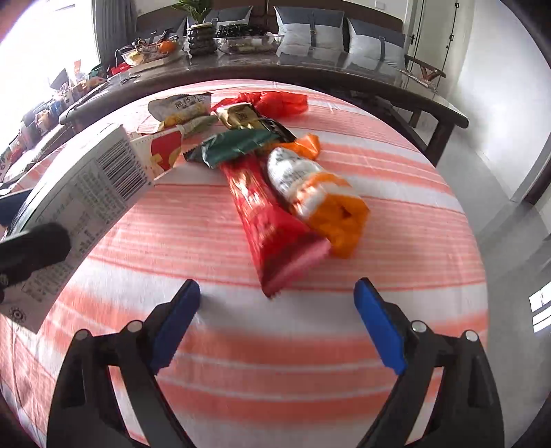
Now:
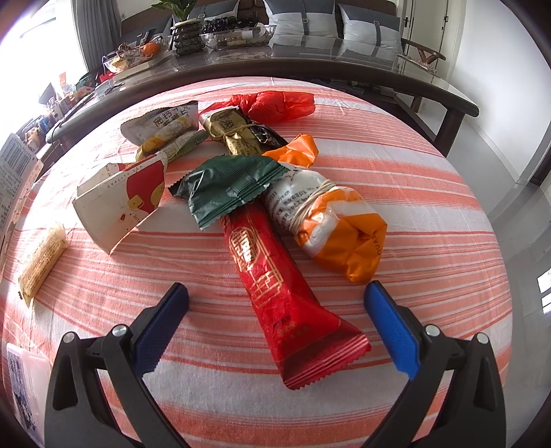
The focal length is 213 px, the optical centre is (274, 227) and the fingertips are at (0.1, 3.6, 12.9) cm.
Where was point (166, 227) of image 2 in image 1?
[179, 180]
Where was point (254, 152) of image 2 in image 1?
[257, 129]
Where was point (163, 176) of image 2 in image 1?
[180, 143]
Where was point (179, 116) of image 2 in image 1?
[196, 102]
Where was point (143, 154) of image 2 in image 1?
[164, 127]
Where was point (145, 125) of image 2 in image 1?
[168, 106]
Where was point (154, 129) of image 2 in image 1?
[174, 110]
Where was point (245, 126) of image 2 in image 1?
[256, 119]
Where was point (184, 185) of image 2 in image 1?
[198, 150]
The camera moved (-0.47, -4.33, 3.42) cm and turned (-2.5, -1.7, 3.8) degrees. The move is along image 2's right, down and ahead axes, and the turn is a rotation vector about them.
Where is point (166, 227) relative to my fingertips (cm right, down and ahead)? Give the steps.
In image 1: (179, 180)
Lens distortion: too large to triangulate
Estimated depth ≈ 13.8 cm
Right of the camera ≈ -7.8 cm
Down from the camera ≈ 0.0 cm
Offset = (right, down, depth) − fingertips = (-7.8, 0.0, 13.8) − (0.1, 3.6, 12.9) = (-7.9, -3.6, 0.9) cm
Would the fingertips close on that exact spot? no
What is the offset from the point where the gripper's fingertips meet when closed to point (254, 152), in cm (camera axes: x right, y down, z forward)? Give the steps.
In image 1: (257, 129)
Lens distortion: too large to triangulate
Estimated depth ≈ 15.7 cm
Right of the camera ≈ -1.6 cm
Down from the camera ≈ -5.9 cm
Offset = (right, down, depth) − fingertips = (-1.6, -5.9, 15.7) − (0.1, 3.6, 12.9) = (-1.7, -9.5, 2.8) cm
Would the fingertips close on that exact spot? no
